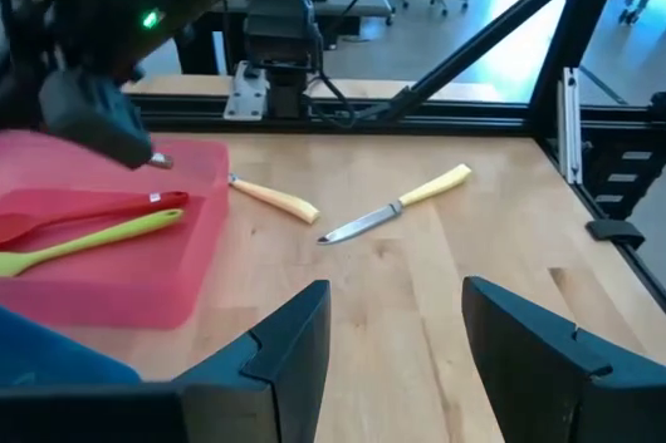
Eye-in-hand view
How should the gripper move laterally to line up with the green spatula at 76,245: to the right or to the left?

left

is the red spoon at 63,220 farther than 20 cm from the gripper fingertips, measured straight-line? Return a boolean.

True

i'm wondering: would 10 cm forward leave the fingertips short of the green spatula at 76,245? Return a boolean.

True

